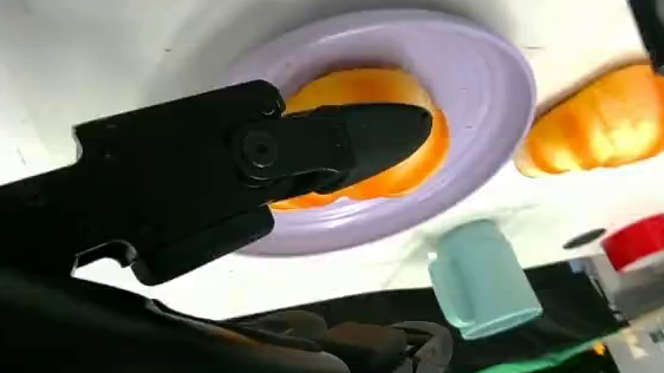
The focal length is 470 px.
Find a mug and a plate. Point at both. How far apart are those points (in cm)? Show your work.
Mug: at (486, 295), depth ≈ 41.2 cm
Plate: at (475, 74), depth ≈ 22.2 cm
Gap across the image ≈ 13.5 cm
Depth gap = 41.2 − 22.2 = 19.0 cm
Total distance = √(gap across the image² + depth gap²) = √(13.5² + 19.0²) = 23.3 cm
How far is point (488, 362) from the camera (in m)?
0.91
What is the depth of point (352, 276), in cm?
48.6
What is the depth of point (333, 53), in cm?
18.5
